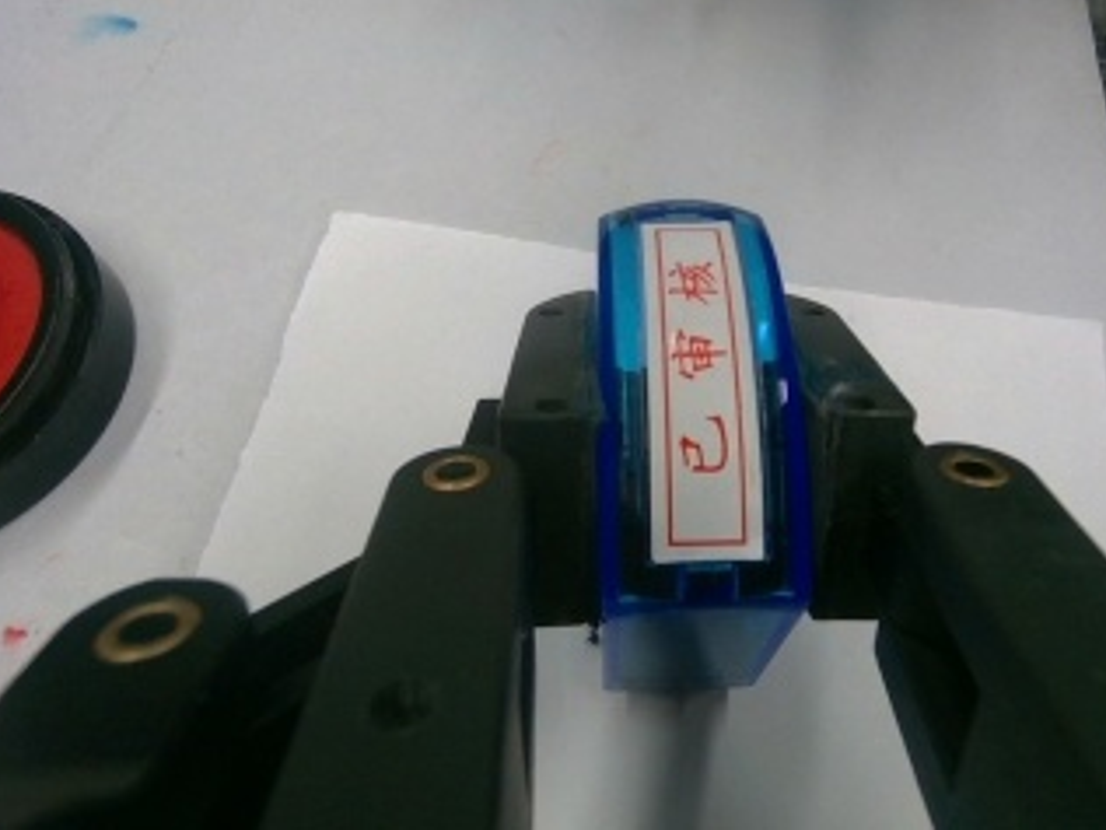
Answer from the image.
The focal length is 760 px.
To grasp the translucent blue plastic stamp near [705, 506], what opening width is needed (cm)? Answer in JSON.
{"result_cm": 2.3}
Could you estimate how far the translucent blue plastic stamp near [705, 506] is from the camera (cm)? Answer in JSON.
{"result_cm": 8.4}
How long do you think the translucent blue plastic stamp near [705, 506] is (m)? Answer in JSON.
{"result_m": 0.067}
